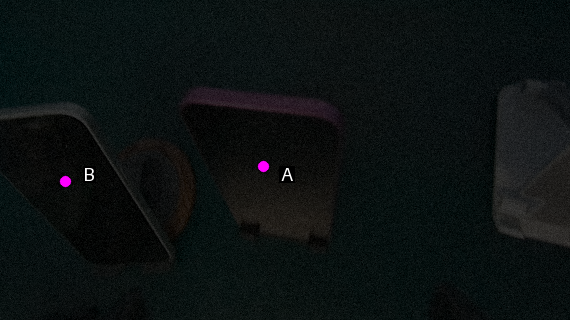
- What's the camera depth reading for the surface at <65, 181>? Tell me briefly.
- 0.197 meters or so.
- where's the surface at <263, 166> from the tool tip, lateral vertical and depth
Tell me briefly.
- 0.009 meters left, 0.003 meters up and 0.075 meters forward in the hand's frame.
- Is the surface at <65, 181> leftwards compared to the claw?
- yes
